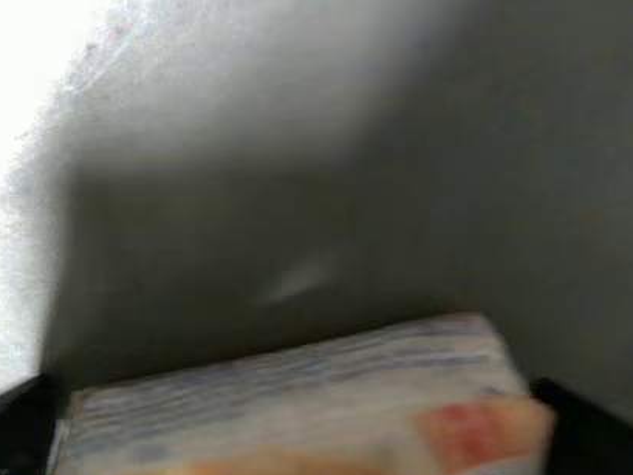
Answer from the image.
Question: What's the z-distance of pixel (27, 321) from the camera in mm?
Answer: About 81 mm.

Question: What's the z-distance of pixel (305, 11) from the camera in mm?
Answer: About 61 mm.

Question: What's the z-distance of pixel (136, 123) from the camera in mm?
Answer: About 66 mm.

